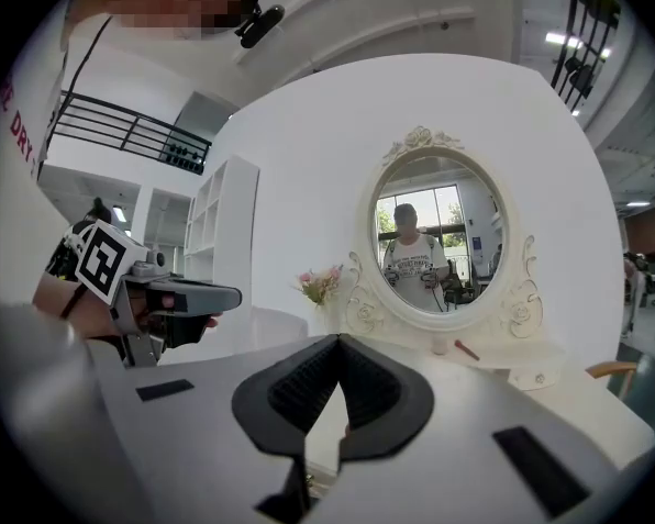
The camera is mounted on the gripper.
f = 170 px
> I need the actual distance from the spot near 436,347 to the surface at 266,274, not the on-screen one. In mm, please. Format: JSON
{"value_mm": 914}
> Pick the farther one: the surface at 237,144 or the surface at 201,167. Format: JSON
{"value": "surface at 201,167"}
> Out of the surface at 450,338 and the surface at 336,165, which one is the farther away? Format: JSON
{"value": "surface at 336,165"}
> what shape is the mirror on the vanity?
oval
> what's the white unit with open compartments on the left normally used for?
it's a shelf, normally used for storing or displaying things.
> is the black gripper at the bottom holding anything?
no, its jaws don't seem to be holding anything.
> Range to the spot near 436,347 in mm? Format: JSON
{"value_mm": 388}
